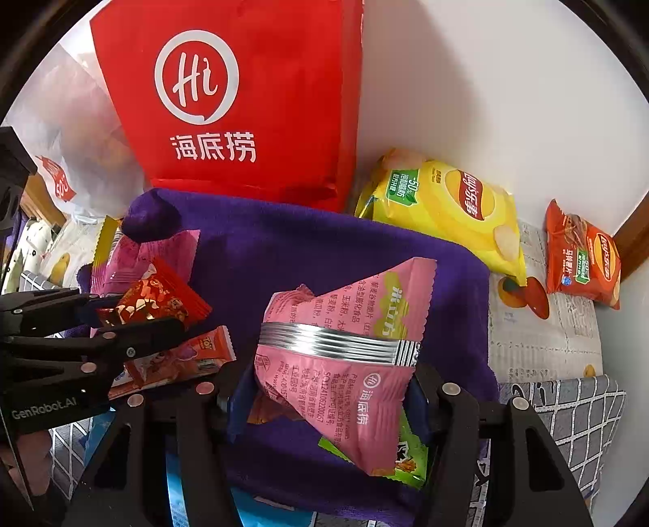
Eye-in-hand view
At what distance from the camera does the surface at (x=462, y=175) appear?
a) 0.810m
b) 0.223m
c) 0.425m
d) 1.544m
b
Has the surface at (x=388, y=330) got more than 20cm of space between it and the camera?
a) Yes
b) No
b
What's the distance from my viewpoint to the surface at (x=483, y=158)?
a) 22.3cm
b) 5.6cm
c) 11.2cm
a
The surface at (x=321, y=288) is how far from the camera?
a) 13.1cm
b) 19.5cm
b
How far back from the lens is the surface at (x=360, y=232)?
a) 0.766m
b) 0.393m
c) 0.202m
c
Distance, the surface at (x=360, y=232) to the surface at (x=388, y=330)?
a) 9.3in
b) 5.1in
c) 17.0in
b
